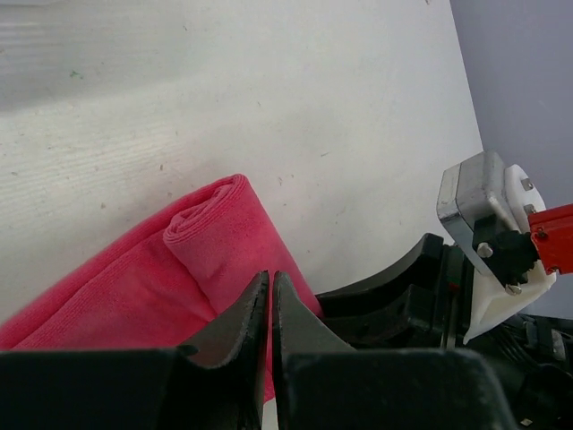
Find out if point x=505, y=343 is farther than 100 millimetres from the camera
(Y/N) Y
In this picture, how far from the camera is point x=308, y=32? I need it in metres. 0.332 metres
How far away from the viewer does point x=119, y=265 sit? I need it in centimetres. 19.7 centimetres
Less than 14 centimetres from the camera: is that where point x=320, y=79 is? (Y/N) N
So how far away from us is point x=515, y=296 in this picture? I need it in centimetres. 14.5 centimetres
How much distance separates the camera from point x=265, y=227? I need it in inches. 8.4 inches
